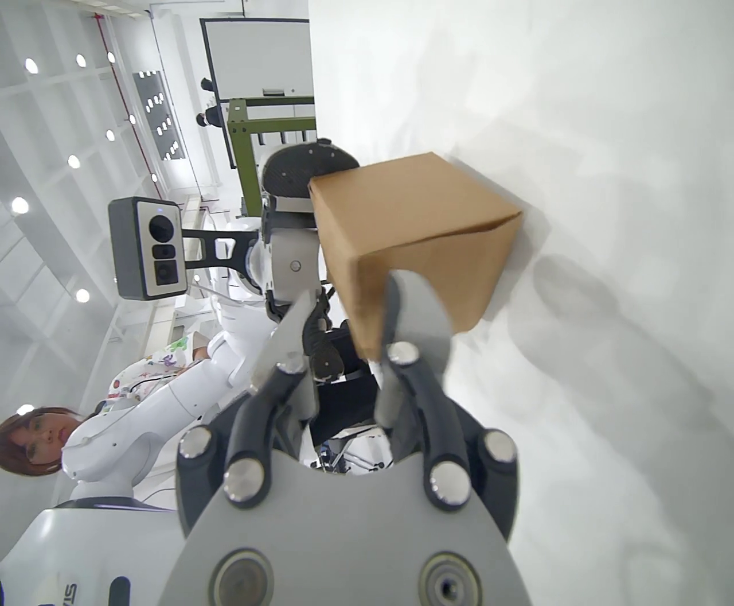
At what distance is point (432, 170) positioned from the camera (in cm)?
15.1

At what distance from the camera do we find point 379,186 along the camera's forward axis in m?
0.142

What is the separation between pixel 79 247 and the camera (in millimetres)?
4243

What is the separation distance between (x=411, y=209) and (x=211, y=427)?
11.1 cm

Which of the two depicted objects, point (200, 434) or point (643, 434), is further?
point (643, 434)

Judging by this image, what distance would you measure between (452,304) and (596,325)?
0.204 ft

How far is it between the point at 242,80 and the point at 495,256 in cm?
153.5

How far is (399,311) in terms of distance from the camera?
0.096 m

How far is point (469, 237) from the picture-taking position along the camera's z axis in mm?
117

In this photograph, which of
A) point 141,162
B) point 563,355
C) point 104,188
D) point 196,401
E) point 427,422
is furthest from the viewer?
point 141,162

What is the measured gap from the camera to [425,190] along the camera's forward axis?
13.7 cm

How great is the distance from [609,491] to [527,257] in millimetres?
111

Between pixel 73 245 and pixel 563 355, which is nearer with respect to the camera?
pixel 563 355

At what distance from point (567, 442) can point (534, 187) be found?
0.407ft

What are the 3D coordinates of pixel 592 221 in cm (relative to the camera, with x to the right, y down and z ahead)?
(8.7, -2.4, 9.8)

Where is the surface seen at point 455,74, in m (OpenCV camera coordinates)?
(0.052, -0.118, 0.147)

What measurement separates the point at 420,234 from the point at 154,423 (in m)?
0.612

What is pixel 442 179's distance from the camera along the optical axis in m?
0.144

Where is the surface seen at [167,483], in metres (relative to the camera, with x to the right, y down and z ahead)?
(-0.480, 0.491, 0.626)

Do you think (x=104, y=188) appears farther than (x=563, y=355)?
Yes

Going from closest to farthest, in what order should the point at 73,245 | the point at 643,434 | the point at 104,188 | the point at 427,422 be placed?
the point at 427,422
the point at 643,434
the point at 73,245
the point at 104,188

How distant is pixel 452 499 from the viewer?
0.051 m

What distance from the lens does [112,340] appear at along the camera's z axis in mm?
4701
